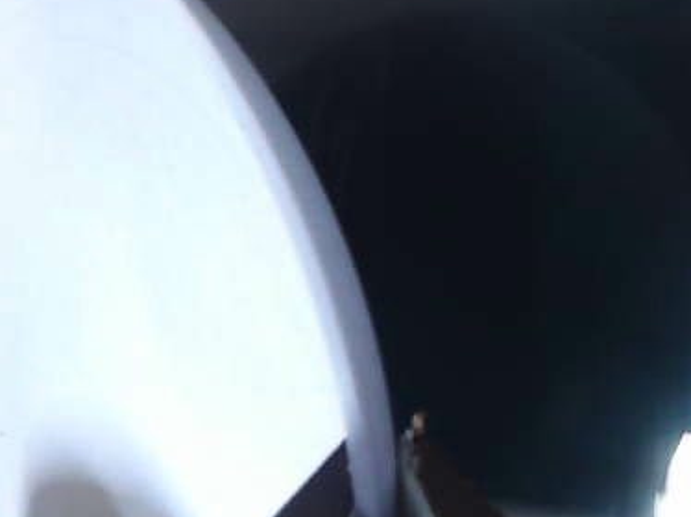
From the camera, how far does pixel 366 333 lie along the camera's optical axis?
10.7cm

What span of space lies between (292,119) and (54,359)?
0.263 feet

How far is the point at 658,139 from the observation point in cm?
16.0

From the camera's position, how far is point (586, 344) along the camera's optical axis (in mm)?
171

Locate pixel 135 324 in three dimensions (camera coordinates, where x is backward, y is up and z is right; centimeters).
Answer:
(-17.1, -1.3, -4.2)

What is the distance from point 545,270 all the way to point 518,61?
0.144 ft

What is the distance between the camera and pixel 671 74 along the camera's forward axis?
157mm

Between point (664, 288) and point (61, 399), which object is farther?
point (61, 399)

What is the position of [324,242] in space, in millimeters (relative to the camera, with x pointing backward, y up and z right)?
(-107, 2, -3)

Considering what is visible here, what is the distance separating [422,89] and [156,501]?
0.350 ft

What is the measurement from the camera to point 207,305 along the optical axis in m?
0.156

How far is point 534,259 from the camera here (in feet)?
0.578

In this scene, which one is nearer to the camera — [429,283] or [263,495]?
[263,495]

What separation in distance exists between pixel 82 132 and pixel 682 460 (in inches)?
5.31

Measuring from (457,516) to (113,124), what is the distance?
0.100m

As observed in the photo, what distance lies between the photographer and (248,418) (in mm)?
156

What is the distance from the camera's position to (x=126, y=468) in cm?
18.3

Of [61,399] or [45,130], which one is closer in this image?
[45,130]

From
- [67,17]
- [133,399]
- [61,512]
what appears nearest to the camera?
[67,17]

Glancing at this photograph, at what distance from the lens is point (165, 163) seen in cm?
15.3

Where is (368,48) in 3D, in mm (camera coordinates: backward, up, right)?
(-194, 48, 5)

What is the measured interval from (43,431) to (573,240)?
13.0 cm

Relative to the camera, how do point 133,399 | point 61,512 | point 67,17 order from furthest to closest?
1. point 61,512
2. point 133,399
3. point 67,17
